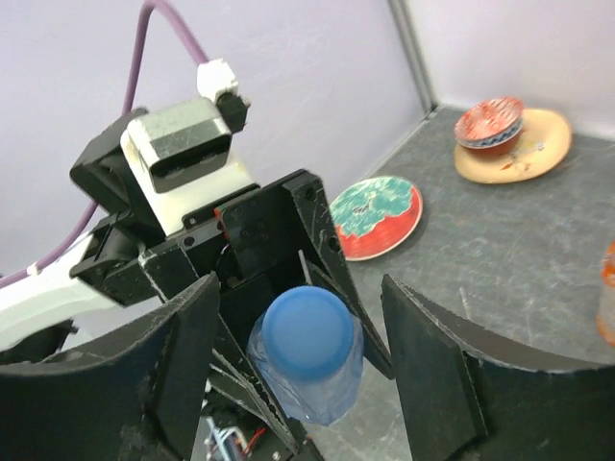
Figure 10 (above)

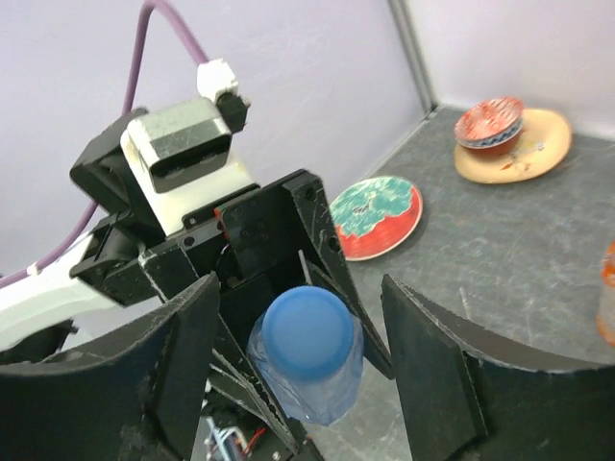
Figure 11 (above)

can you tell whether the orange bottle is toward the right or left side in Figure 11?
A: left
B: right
B
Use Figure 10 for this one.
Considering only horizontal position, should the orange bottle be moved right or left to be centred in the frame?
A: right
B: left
B
